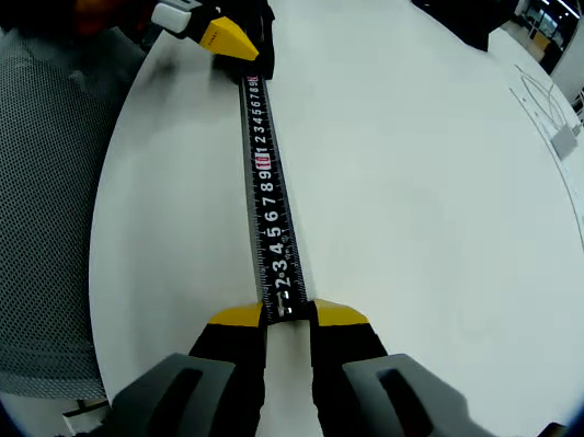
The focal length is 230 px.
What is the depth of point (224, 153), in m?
0.172
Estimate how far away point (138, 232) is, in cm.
14.9
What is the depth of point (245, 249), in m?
0.141
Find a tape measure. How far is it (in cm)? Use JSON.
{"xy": [276, 257], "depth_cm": 12.5}
